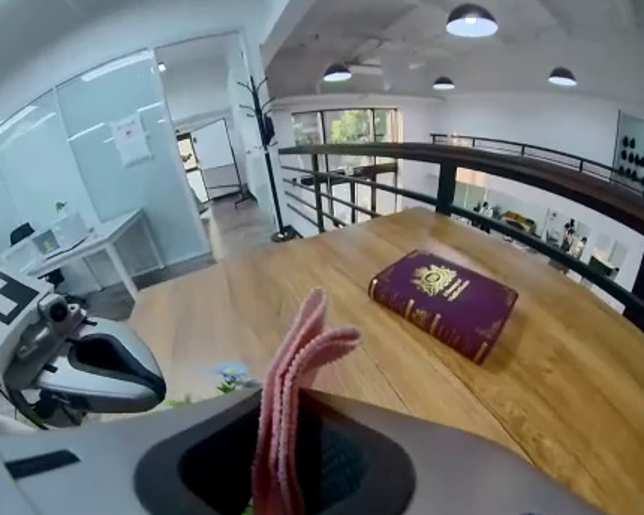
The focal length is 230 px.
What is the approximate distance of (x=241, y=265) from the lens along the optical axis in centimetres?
57.3

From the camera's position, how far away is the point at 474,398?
0.24 metres

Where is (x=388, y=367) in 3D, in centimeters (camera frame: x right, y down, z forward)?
(9.7, 15.2, 29.6)

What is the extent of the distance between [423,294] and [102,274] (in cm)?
304.6

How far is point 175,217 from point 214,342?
7.653 ft

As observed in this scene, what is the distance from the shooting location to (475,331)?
0.28m

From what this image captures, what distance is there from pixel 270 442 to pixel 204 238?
2.66 meters

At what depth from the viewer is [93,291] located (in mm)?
1866

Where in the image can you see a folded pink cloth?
(294, 367)

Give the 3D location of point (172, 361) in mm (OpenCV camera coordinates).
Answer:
(-254, 179, 315)

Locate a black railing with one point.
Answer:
(524, 172)

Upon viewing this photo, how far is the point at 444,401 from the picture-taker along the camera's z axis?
0.24 meters

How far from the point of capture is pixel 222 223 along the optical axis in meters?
3.26

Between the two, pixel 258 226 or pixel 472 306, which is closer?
pixel 472 306

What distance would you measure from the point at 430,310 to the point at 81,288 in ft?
10.89

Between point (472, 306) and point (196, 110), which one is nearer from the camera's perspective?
point (472, 306)

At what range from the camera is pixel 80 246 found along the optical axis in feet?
3.63

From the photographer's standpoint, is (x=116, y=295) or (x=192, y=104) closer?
(x=116, y=295)

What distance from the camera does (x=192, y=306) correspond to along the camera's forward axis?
441 millimetres
